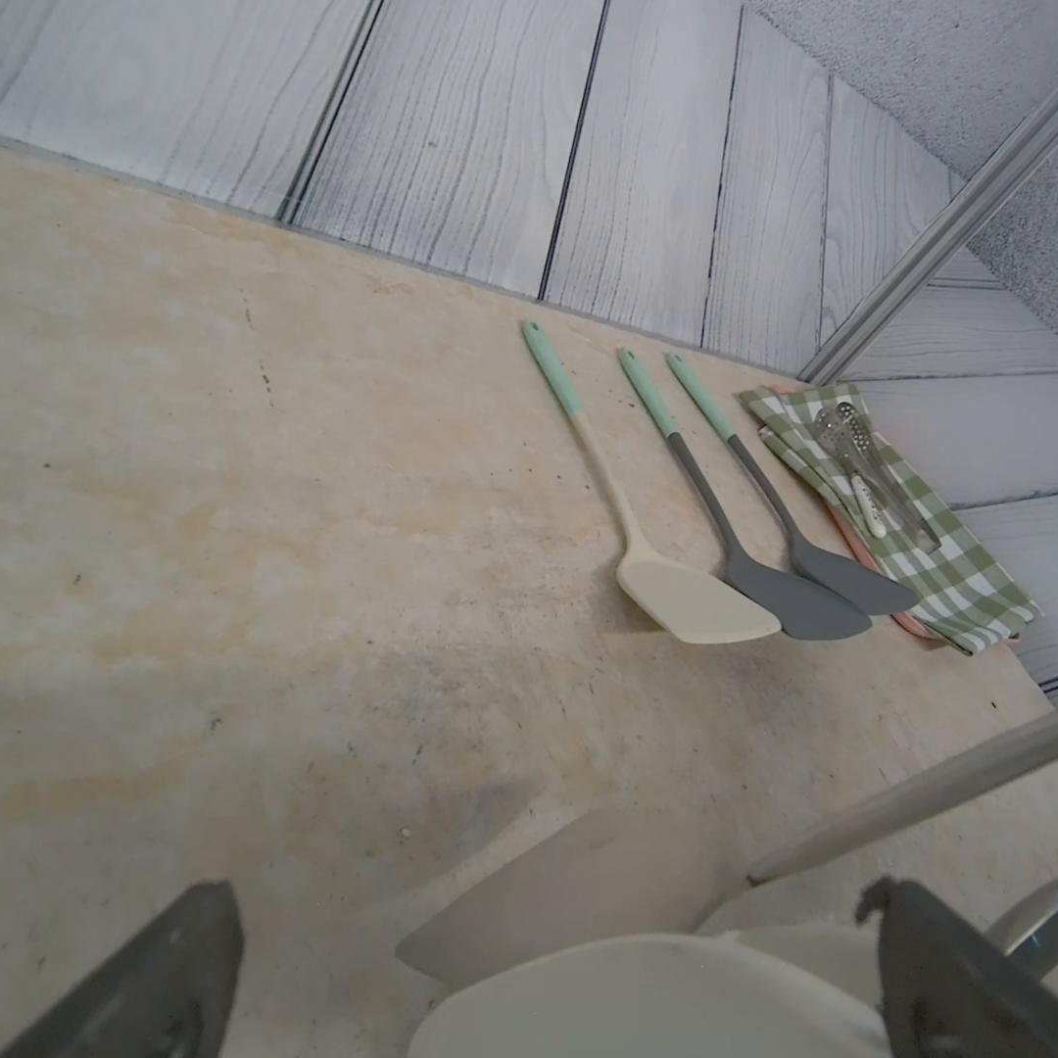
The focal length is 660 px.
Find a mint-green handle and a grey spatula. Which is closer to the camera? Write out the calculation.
Mint-green handle: pixel (627, 357), depth ~ 58.9 cm
Grey spatula: pixel (817, 618), depth ~ 45.0 cm
Depths: 45.0 < 58.9
Answer: grey spatula
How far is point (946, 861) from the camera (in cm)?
42.0
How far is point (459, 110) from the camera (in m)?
0.467
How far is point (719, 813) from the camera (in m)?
0.347
